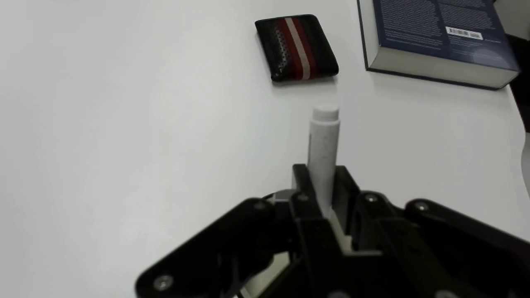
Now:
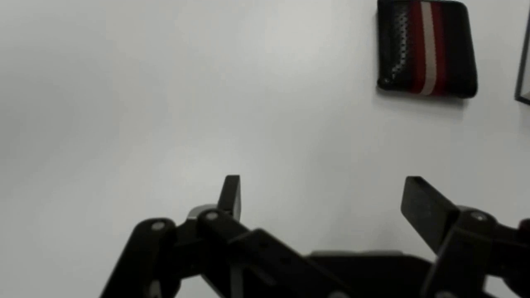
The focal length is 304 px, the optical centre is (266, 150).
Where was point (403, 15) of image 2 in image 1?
[275, 28]
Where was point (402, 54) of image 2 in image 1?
[282, 54]
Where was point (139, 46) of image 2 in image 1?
[68, 89]
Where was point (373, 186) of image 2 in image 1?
[289, 150]
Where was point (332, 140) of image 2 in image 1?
[250, 125]
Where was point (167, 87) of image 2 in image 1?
[103, 116]
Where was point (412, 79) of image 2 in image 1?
[293, 70]
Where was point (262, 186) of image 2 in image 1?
[206, 171]
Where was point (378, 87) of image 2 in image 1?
[273, 80]
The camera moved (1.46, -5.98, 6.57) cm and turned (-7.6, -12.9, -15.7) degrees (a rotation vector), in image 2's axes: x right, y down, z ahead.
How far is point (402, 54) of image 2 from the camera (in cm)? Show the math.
Same point in image 1: (282, 54)
Lens distortion: small
Corrected for the turn = (282, 54) rotated by (7.6, 12.9, 15.7) degrees = (389, 21)
Shift in y = 21 − 54 = -33 px
Pixels from centre = 21 − 150 = -129 px
Depth = (focal length × move down − pixels from centre × move ahead) / shift = (304 × (-5.98) − (-129) × 6.57) / (-33) = (-1817.92 − (-847.53)) / (-33) = -970.39 / (-33) = 29.4 cm
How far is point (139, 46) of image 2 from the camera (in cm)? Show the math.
Same point in image 1: (68, 89)
Lens distortion: small
Corrected for the turn = (68, 89) rotated by (7.6, 12.9, 15.7) degrees = (174, 15)
Shift in x = 174 − 139 = 35 px
Pixels from centre = 174 − 266 = -92 px
Depth = (focal length × move right − pixels from centre × move ahead) / shift = (304 × 1.46 − (-92) × 6.57) / 35 = (443.84 − (-604.44)) / 35 = 1048.28 / 35 = 30.0 cm
